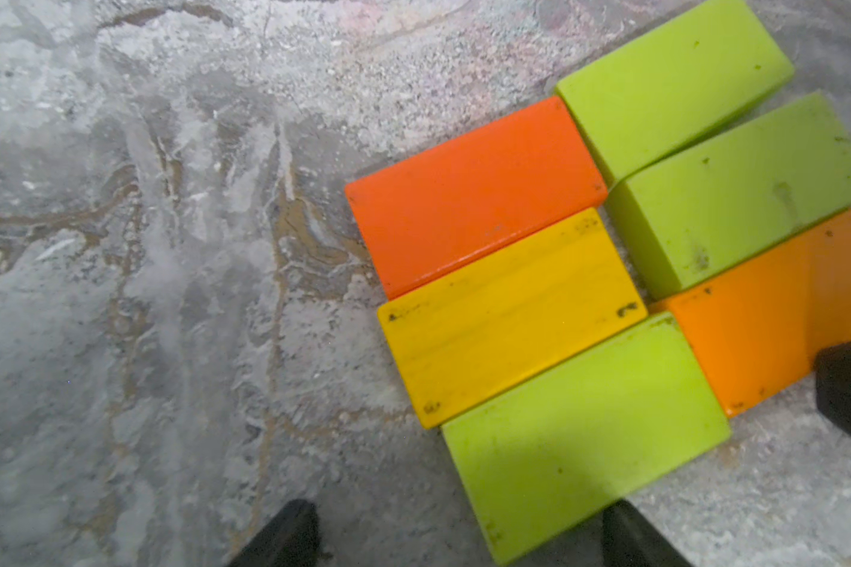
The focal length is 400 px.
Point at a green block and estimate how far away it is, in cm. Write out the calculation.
Location: (576, 438)
Edges: (468, 497), (703, 375)
Apparent size = sqrt((703 - 468)**2 + (497 - 375)**2) = 265 px
Physical size ~ 5.6 cm
Distance from the camera = focal length * physical size / apparent size = 400 * 5.6 / 265 = 8.5 cm
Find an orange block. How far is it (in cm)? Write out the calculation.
Location: (476, 193)
Edges: (366, 243), (584, 144)
Apparent size = sqrt((584 - 366)**2 + (243 - 144)**2) = 239 px
Physical size ~ 5.7 cm
Distance from the camera = focal length * physical size / apparent size = 400 * 5.7 / 239 = 9.5 cm
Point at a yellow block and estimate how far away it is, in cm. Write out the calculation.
Location: (488, 325)
Edges: (399, 370), (621, 262)
Apparent size = sqrt((621 - 399)**2 + (370 - 262)**2) = 247 px
Physical size ~ 5.5 cm
Distance from the camera = focal length * physical size / apparent size = 400 * 5.5 / 247 = 8.9 cm
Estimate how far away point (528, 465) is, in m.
0.084
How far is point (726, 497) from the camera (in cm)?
9.8
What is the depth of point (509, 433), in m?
0.086
